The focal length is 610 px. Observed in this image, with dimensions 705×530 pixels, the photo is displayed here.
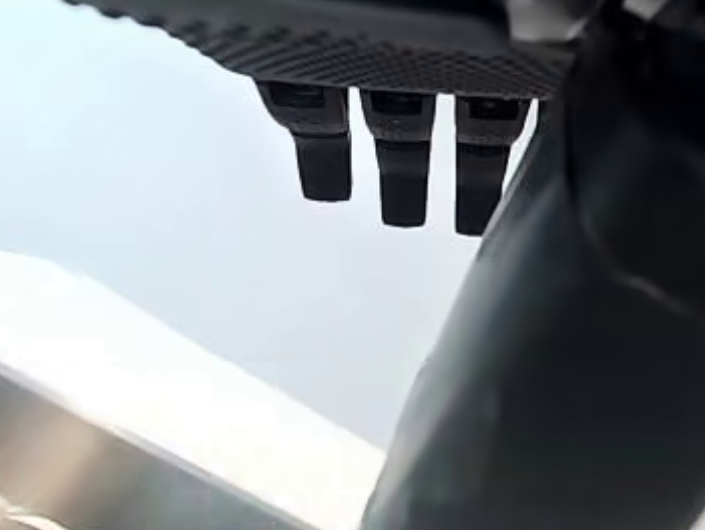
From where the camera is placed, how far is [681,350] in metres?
0.053

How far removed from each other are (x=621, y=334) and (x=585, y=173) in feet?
0.052

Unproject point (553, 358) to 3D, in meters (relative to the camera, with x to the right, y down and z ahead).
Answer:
(0.020, 0.010, 0.059)

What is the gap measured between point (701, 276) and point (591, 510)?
0.098 ft

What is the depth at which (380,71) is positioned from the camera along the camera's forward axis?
72 millimetres

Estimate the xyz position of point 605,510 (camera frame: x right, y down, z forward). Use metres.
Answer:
(0.027, 0.027, 0.064)

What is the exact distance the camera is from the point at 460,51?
2.33 inches

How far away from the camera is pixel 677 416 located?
5.6 centimetres

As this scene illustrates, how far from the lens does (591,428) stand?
60mm

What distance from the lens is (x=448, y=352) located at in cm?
7.3

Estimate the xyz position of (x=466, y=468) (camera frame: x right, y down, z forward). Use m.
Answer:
(0.013, 0.023, 0.070)

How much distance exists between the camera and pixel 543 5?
0.050 m

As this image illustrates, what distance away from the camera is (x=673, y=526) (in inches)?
2.49

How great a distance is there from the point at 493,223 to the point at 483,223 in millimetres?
90

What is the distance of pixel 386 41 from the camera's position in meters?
0.060

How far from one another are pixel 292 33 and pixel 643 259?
0.041 m

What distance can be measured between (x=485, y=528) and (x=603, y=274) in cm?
3.6
